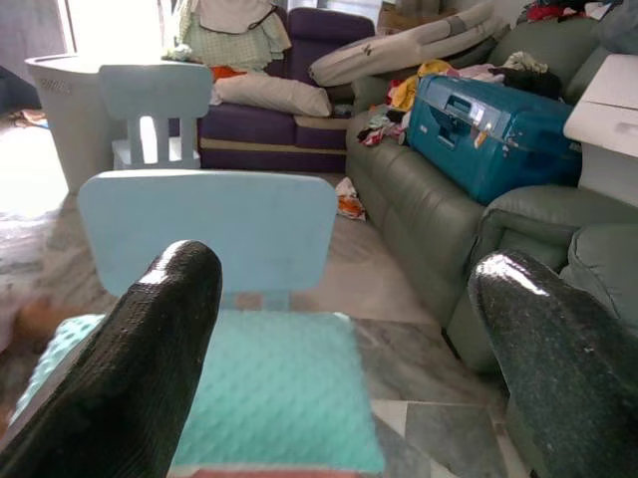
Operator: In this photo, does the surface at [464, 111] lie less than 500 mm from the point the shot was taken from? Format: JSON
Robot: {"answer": false}
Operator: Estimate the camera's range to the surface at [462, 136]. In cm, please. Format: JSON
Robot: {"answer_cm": 124.1}
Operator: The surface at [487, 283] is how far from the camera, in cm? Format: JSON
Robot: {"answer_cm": 9.8}
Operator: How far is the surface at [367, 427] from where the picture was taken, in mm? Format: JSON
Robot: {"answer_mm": 531}
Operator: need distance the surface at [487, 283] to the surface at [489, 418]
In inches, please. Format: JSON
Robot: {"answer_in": 47.0}
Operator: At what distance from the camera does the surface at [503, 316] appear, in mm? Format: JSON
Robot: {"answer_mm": 89}
